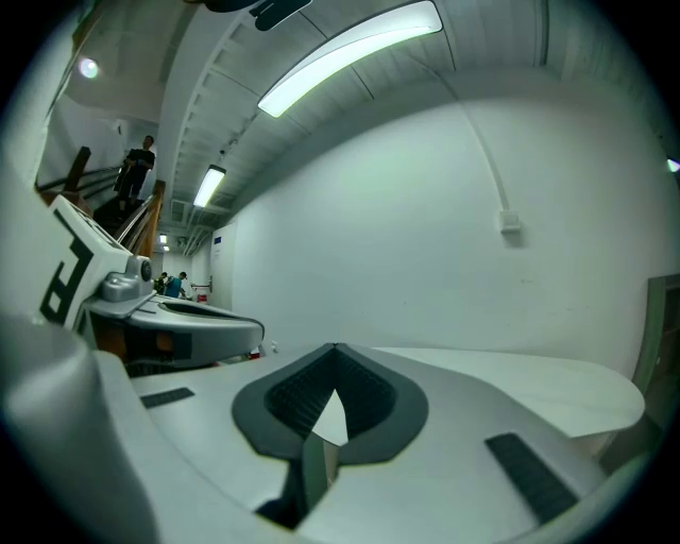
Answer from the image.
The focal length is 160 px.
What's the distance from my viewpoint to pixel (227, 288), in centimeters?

233.7

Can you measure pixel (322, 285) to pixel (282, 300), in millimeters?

523

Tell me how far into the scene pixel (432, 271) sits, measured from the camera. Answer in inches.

28.2

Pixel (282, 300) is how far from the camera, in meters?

1.402

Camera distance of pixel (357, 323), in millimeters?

937

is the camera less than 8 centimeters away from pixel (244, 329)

no

